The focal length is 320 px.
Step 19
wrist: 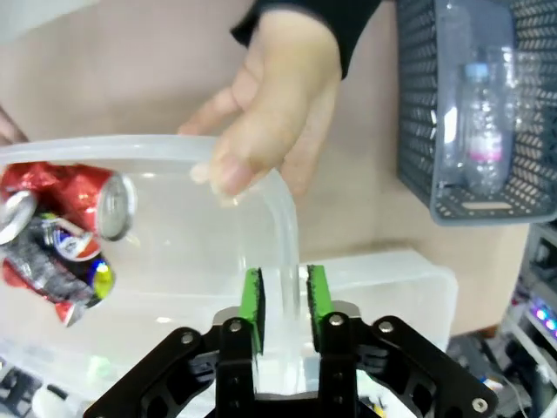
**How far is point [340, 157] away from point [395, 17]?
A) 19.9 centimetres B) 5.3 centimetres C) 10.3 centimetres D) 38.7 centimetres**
A) 19.9 centimetres

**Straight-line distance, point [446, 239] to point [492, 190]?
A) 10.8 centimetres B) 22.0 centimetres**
A) 10.8 centimetres

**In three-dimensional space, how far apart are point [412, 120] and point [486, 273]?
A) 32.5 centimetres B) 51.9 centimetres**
A) 32.5 centimetres

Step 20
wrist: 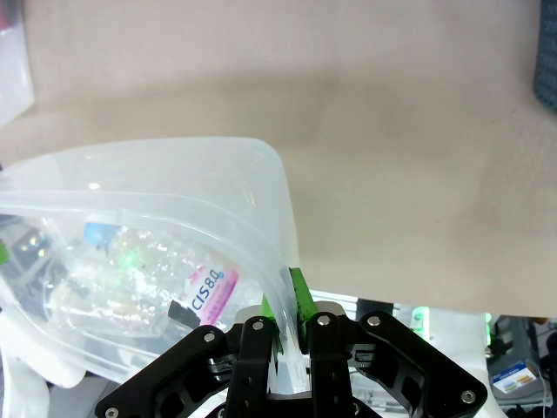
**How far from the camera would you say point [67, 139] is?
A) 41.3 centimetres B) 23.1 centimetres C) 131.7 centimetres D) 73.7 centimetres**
A) 41.3 centimetres

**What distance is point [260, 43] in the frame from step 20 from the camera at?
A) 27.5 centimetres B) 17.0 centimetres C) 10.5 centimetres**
A) 27.5 centimetres

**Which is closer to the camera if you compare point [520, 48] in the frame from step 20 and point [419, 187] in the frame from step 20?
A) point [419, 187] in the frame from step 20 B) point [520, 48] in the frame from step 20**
B) point [520, 48] in the frame from step 20

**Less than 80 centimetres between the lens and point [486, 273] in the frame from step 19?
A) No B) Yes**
B) Yes

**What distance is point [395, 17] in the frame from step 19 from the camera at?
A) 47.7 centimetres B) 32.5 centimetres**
B) 32.5 centimetres

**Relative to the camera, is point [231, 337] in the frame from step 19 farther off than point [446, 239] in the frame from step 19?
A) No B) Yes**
A) No

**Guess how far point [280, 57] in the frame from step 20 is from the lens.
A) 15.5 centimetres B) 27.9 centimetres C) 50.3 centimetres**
B) 27.9 centimetres

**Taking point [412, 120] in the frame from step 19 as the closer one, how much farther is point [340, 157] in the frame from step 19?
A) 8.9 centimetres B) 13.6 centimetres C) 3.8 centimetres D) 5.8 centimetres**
D) 5.8 centimetres

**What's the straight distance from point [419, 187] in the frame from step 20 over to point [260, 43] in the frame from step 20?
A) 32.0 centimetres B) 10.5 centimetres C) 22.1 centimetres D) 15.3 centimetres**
C) 22.1 centimetres

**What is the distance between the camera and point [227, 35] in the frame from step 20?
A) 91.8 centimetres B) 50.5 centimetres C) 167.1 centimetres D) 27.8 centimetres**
D) 27.8 centimetres

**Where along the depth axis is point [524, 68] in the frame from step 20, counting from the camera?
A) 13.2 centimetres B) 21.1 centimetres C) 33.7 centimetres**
B) 21.1 centimetres

